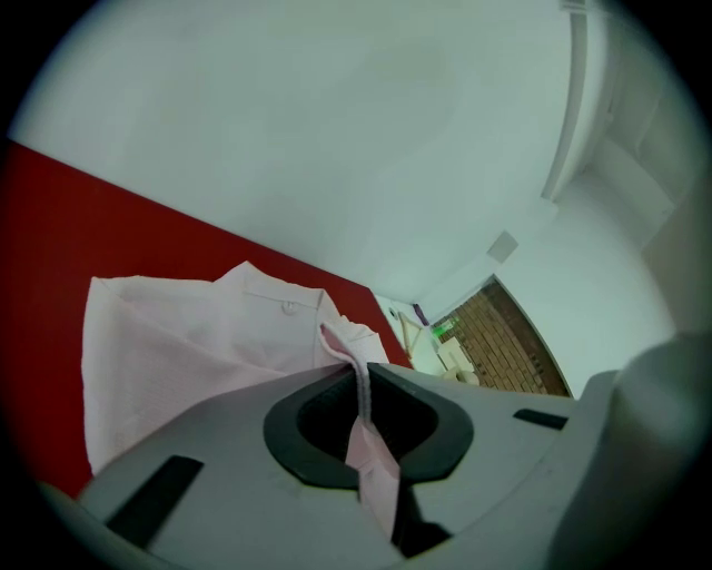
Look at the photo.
Camera-to-button at (288,305) range? Use centimetres. A rough figure will do. Use a full sentence.

The depth of the button at (288,305) is 28 centimeters.

Which is the more distant of the spot at pixel (364,227) and the spot at pixel (361,168)? Use a full sentence.

Ranking the spot at pixel (364,227) and the spot at pixel (361,168) by depth, the farther comes out as the spot at pixel (364,227).

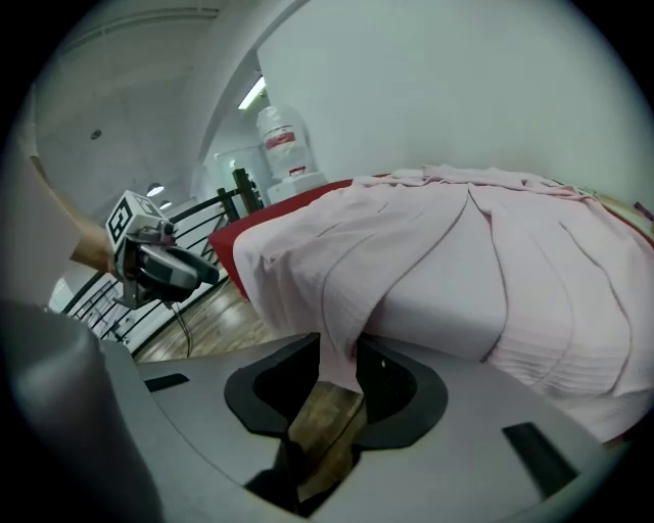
Camera-to-table at (224,241) range? Use centimetres. A rough figure will do. Use a full sentence.

The depth of the table at (224,241) is 32 centimeters.

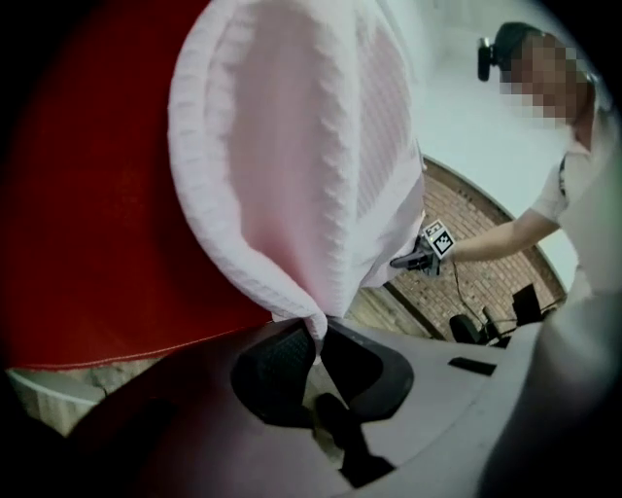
Camera-to-spot at pixel (443,216) range? Use centimetres. A rough figure will do. Use a full sentence.

The depth of the spot at pixel (443,216) is 118 centimeters.

